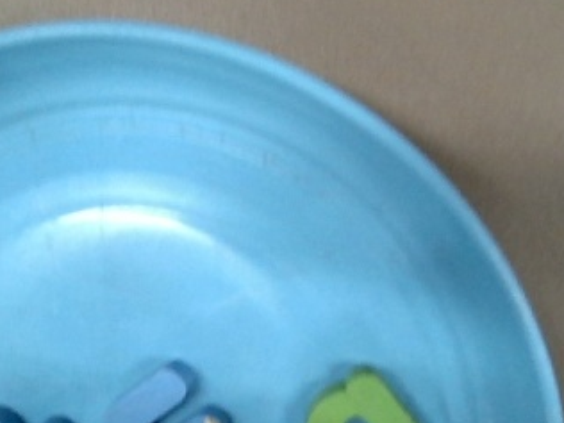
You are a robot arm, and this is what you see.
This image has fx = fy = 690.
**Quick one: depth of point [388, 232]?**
Approx. 15.2 cm.

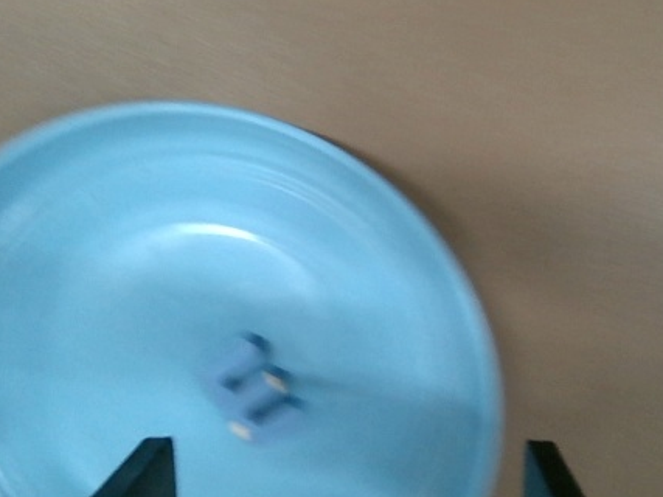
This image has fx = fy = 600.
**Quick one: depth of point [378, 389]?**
Approx. 21.1 cm.

